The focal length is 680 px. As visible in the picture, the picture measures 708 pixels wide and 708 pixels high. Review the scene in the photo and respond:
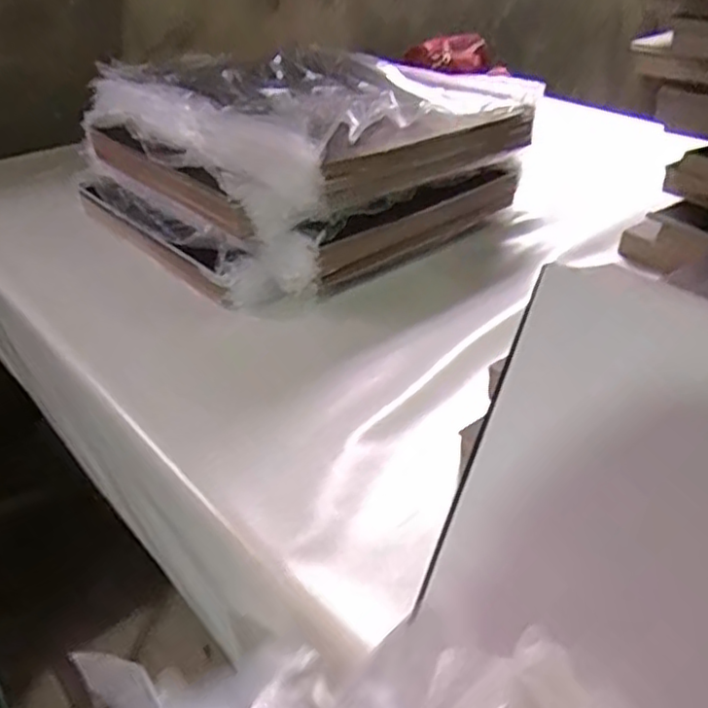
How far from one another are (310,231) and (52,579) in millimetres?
944

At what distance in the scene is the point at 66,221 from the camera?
1088 mm

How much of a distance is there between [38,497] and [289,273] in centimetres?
84.3

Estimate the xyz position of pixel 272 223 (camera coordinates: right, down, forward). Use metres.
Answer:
(-0.091, -0.146, 0.762)

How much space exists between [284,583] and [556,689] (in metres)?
0.332

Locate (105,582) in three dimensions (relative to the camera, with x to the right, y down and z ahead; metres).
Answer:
(-0.488, 0.448, 1.343)

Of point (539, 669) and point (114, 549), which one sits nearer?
point (539, 669)

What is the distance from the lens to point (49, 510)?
132.3 centimetres

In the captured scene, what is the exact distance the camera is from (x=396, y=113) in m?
0.843

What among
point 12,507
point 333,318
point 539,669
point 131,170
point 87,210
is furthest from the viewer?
point 12,507

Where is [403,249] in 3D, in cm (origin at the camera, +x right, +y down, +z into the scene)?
(6.3, -13.4, 87.7)

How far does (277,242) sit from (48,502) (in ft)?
2.801

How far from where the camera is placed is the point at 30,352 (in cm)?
93.6

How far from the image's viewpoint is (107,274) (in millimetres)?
1061

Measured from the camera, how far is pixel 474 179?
94.2 centimetres

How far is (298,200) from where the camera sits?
759mm

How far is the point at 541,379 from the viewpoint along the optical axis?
0.946 feet

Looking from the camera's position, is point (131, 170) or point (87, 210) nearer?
point (131, 170)

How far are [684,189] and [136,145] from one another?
711mm

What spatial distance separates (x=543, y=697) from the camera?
18.9 centimetres

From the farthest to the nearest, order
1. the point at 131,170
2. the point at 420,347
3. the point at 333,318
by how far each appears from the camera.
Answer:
1. the point at 131,170
2. the point at 333,318
3. the point at 420,347

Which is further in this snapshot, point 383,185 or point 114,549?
point 114,549

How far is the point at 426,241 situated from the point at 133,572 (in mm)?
915
